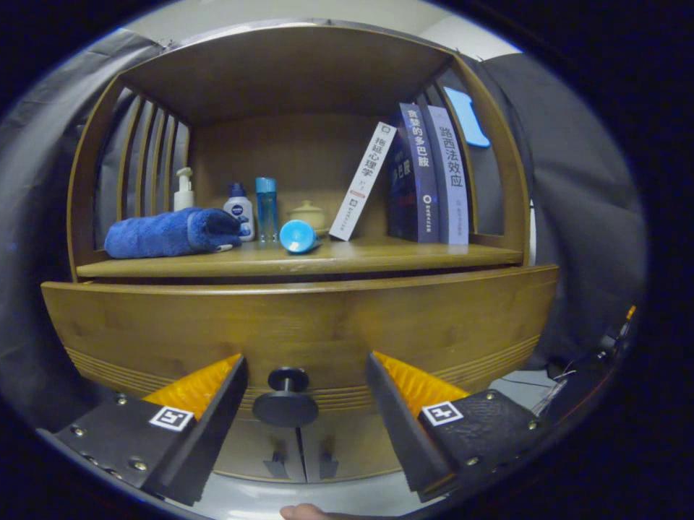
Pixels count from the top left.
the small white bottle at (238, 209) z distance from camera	0.419 m
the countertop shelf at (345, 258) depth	0.184 m
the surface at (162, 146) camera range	0.301 m
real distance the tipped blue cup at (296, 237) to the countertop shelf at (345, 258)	0.054 m
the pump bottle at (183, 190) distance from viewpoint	0.365 m
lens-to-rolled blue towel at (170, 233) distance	0.208 m
